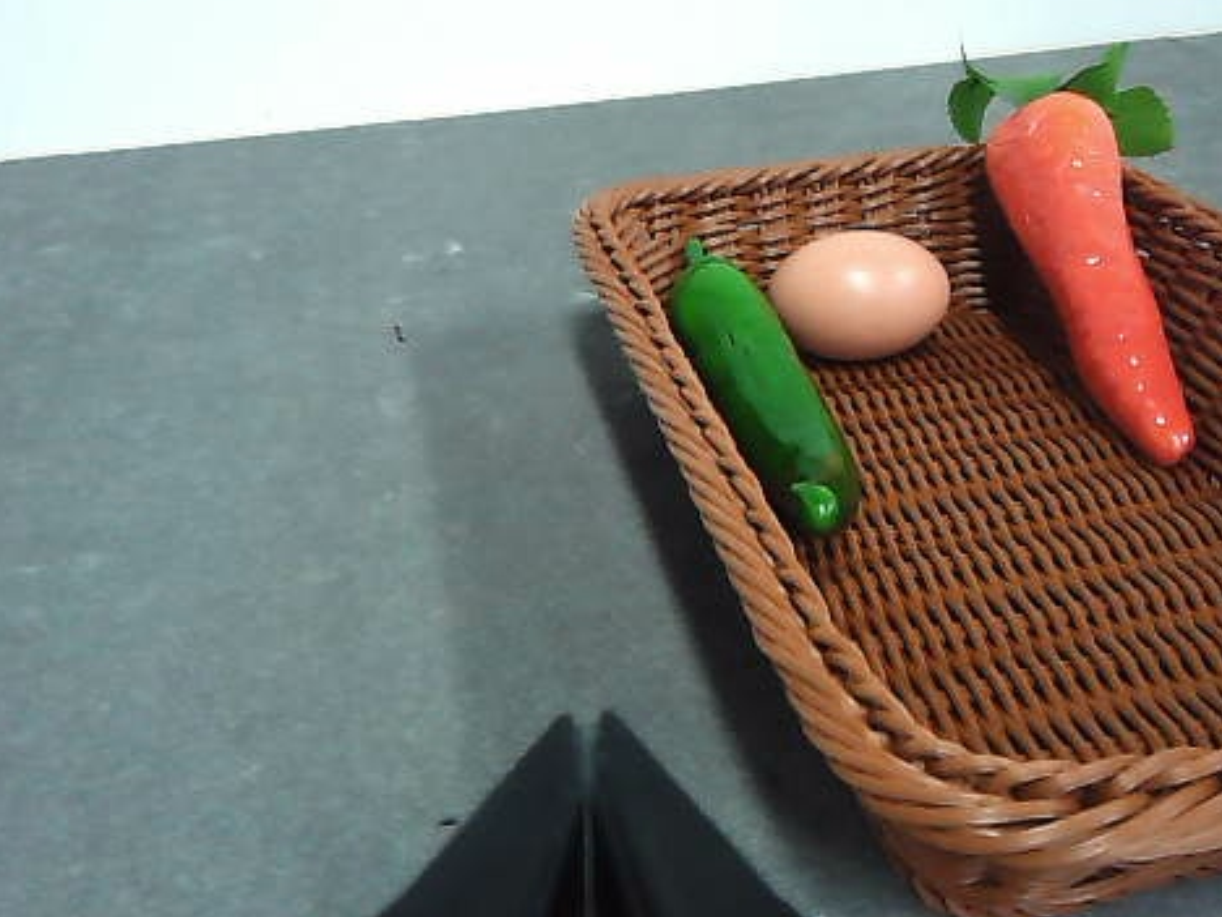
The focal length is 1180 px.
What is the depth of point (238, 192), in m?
0.630
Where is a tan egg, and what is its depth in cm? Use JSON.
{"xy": [857, 291], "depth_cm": 38.8}
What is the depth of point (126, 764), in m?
0.289
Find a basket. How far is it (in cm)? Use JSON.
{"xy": [988, 777], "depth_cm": 18.8}
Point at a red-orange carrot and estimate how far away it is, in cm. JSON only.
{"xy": [1090, 265], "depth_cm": 37.5}
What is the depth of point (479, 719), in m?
0.295
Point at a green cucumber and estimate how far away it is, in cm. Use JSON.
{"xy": [766, 385], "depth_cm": 34.8}
